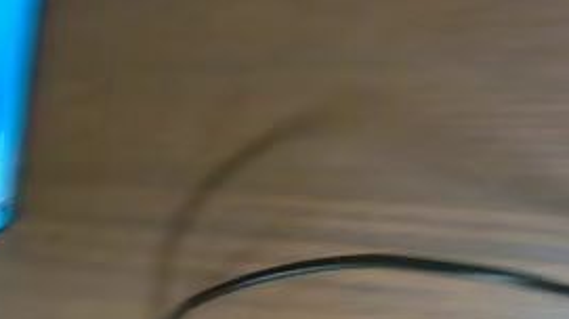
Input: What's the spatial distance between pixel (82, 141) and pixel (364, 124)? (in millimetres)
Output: 117
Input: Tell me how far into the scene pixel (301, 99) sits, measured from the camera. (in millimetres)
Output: 278
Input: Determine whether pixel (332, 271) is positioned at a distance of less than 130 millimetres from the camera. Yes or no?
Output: No.
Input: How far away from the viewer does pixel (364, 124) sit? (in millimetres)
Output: 277
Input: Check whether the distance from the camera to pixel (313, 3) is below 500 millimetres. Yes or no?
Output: Yes.
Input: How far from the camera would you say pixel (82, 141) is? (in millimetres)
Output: 289
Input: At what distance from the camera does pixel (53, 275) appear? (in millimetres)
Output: 301
